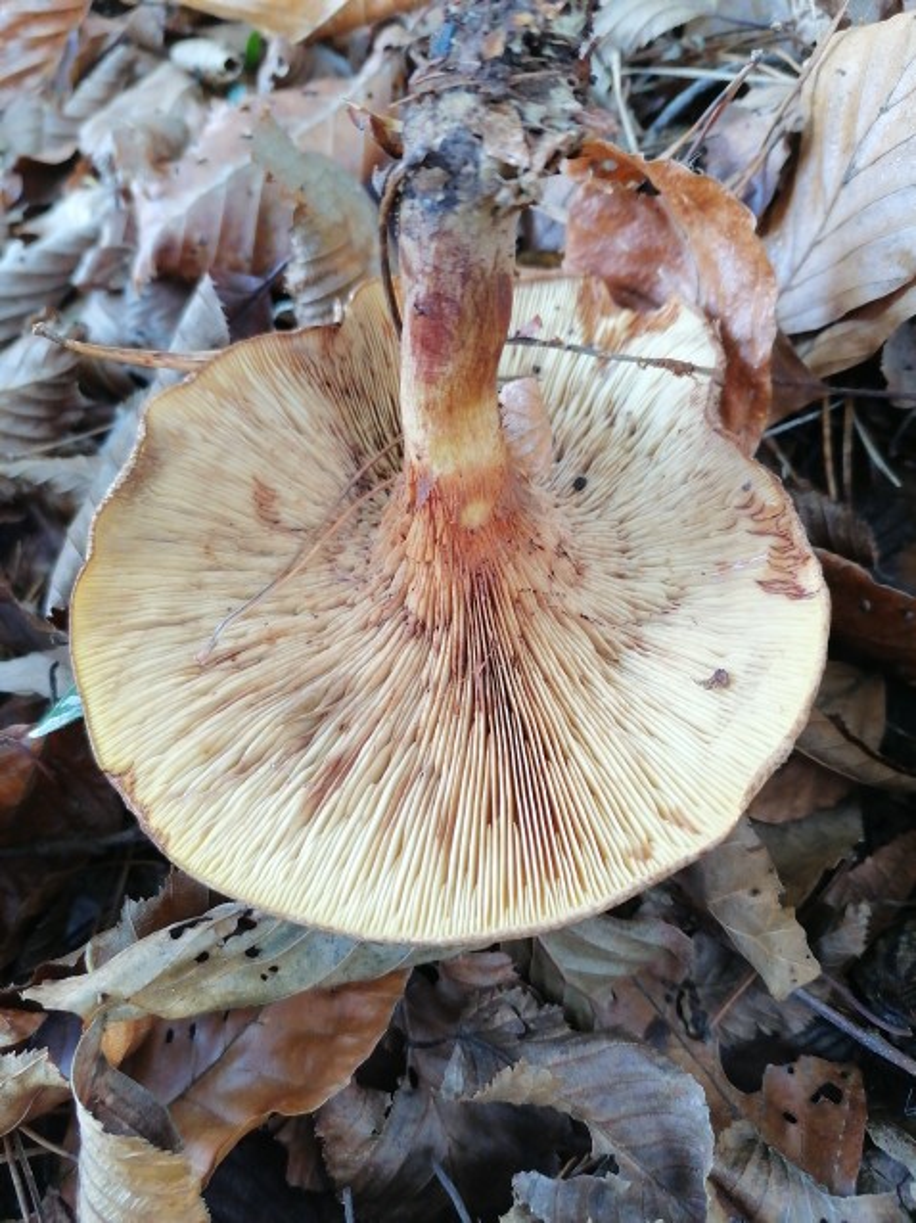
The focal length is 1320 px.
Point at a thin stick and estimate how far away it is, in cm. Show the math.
Location: (129, 353)
Endpoints: (33, 334), (204, 365)
Span in the image = sqrt((204 - 33)^2 + (365 - 334)^2) = 174 px
Actual span: about 3.1 cm
Depth = focal length * actual span / span in the image = 1320 * 3.1 / 174 = 23.5 cm
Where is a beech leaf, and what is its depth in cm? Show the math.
Location: (221, 969)
Endpoints: (25, 992), (439, 949)
Span in the image = sqrt((439 - 25)^2 + (992 - 949)^2) = 416 px
Actual span: about 7.0 cm
Depth = focal length * actual span / span in the image = 1320 * 7.0 / 416 = 22.2 cm
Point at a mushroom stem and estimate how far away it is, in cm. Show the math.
Location: (455, 349)
Endpoints: (455, 207), (466, 526)
Span in the image = sqrt((466 - 455)^2 + (526 - 207)^2) = 319 px
Actual span: about 4.7 cm
Depth = focal length * actual span / span in the image = 1320 * 4.7 / 319 = 19.4 cm
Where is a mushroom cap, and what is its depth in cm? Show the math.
Location: (447, 635)
Endpoints: (79, 669), (826, 600)
Span in the image = sqrt((826 - 79)^2 + (669 - 600)^2) = 750 px
Actual span: about 12.0 cm
Depth = focal length * actual span / span in the image = 1320 * 12.0 / 750 = 21.1 cm
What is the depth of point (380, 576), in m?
0.22
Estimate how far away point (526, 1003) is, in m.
0.23
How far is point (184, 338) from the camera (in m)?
0.31
